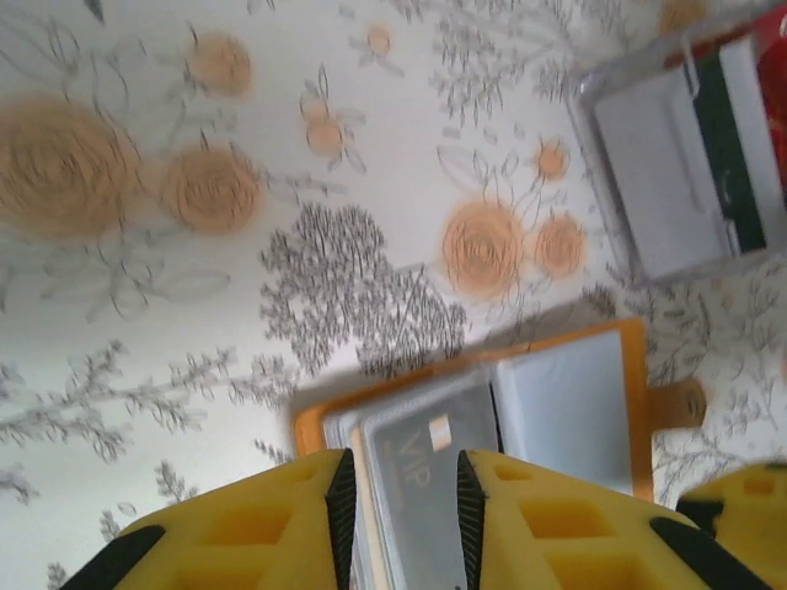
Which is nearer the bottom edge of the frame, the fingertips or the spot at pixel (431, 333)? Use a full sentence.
The fingertips are nearer the bottom of the frame than the spot at pixel (431, 333).
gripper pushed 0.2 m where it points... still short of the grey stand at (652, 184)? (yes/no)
No
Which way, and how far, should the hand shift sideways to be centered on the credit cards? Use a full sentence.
To be in line with the credit cards, the fingertips should slide 0.136 m to the right.
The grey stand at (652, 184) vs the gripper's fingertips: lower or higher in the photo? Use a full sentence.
The grey stand at (652, 184) is higher in the photo.
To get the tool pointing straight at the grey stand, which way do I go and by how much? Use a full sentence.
The alignment correction needed for the grey stand in the tool frame is 0.111 m to the right and 0.024 m up.
